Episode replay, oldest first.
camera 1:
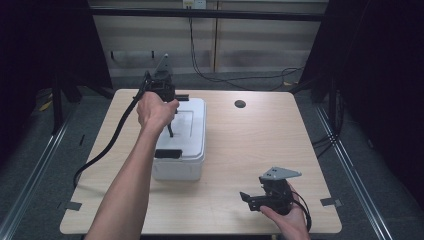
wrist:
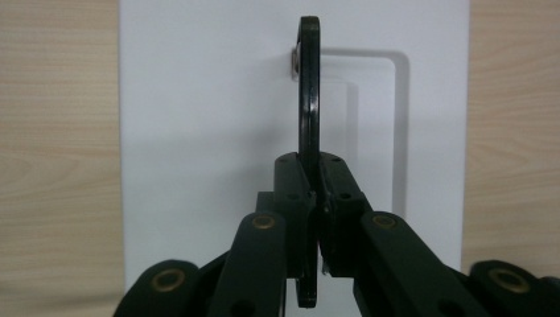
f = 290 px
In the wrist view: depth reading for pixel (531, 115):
33 centimeters.
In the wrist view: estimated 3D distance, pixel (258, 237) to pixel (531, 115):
40 centimeters.
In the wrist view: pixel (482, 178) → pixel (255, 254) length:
36 centimeters.
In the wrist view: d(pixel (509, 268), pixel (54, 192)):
35 centimeters.
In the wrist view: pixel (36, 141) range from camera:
27 centimeters.
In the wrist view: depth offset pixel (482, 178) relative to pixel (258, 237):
26 centimeters.
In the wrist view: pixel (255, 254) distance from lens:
6 centimeters.
